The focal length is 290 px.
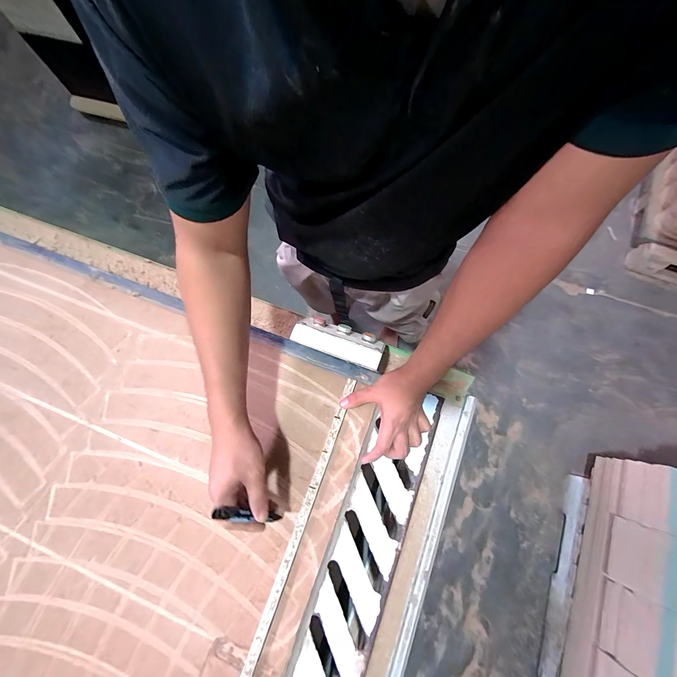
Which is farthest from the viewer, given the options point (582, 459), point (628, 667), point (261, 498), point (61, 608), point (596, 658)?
point (582, 459)

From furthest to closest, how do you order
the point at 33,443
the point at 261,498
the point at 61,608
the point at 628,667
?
the point at 628,667 > the point at 33,443 > the point at 61,608 > the point at 261,498

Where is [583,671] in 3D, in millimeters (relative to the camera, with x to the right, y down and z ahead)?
(781, 1061, 939)

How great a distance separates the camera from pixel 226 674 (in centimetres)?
43.6

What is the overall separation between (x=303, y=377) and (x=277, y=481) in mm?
182

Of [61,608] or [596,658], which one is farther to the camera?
[596,658]

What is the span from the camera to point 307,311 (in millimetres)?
1513

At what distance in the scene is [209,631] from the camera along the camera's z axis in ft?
1.457

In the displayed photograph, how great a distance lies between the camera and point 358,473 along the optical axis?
0.507 meters

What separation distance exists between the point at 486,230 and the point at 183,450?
57.1 centimetres

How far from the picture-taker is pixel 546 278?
0.990 feet

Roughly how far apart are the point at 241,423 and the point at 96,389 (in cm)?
36.2

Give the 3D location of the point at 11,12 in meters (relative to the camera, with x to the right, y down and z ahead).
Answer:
(-1.614, -1.609, 1.451)

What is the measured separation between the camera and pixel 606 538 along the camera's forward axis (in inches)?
39.87

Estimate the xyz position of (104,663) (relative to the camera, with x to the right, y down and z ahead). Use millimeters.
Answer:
(-350, 486, 440)

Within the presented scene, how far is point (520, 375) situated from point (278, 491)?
1.334 m

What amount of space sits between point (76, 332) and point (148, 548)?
433mm

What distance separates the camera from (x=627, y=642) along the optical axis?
85.2 cm

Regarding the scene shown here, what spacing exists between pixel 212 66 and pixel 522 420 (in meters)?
1.558

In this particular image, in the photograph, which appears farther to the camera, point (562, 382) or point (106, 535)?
point (562, 382)

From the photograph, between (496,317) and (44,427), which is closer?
(496,317)

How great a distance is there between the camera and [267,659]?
43.8 cm

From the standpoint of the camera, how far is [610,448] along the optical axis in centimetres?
122.3
